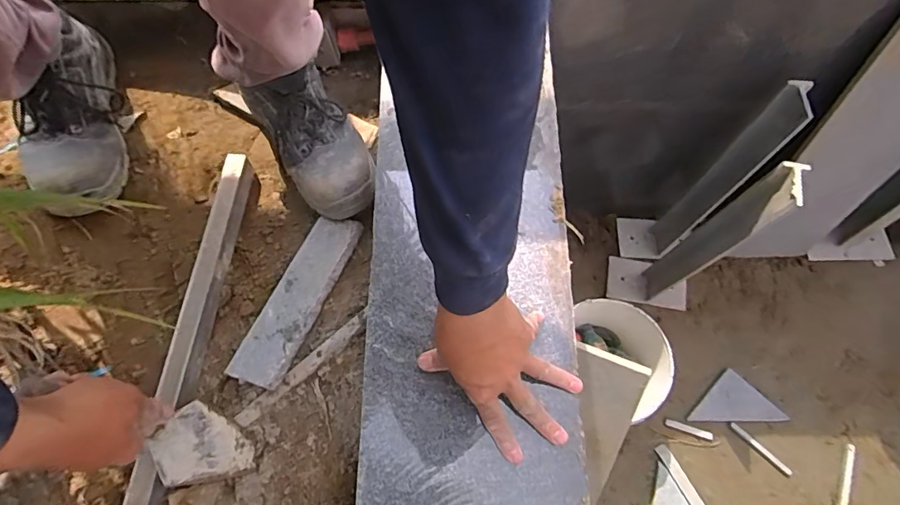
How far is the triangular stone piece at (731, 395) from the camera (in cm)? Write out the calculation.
Edge pixels: (686, 418), (789, 418)
Physical size ~ 31.2 cm
Size in pixels = 789 - 686 = 103 px
Focal length ~ 480 px
Distance = focal length * physical size / size in pixels = 480 * 31.2 / 103 = 145.4 cm
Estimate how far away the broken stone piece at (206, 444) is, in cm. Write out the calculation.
Edge pixels: (162, 485), (250, 441)
Physical size ~ 10.7 cm
Size in pixels = sqrt((250 - 162)**2 + (485 - 441)**2) = 98 px
Distance = focal length * physical size / size in pixels = 480 * 10.7 / 98 = 52.4 cm
